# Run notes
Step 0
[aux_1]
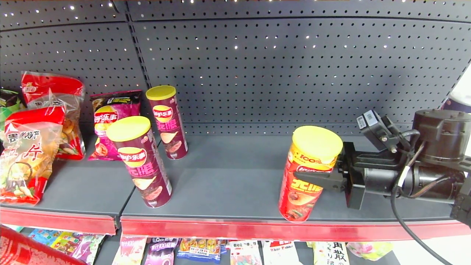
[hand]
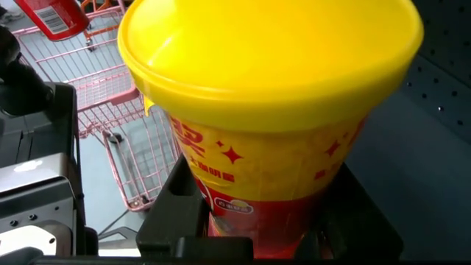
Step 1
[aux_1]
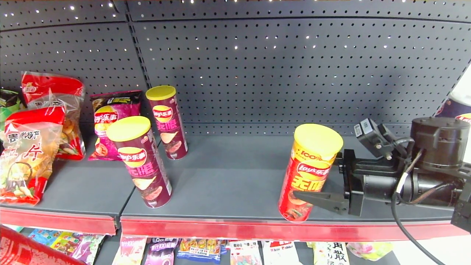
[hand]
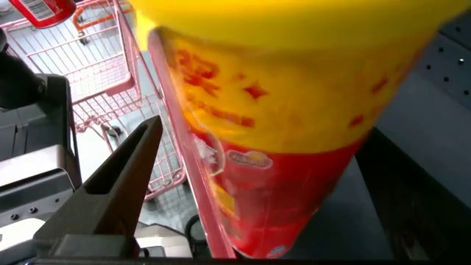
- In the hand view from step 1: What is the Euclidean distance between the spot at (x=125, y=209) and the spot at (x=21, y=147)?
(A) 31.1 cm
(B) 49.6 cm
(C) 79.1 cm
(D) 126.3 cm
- B
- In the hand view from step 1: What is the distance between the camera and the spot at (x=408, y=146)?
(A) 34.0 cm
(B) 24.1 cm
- B
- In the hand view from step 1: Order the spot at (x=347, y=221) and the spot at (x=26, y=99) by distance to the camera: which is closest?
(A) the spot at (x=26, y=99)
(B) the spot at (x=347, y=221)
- B
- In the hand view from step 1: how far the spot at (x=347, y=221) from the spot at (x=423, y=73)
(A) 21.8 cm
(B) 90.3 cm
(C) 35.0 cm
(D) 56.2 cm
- A
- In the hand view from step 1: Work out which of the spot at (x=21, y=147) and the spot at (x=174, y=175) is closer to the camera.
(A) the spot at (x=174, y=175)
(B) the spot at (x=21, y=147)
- B
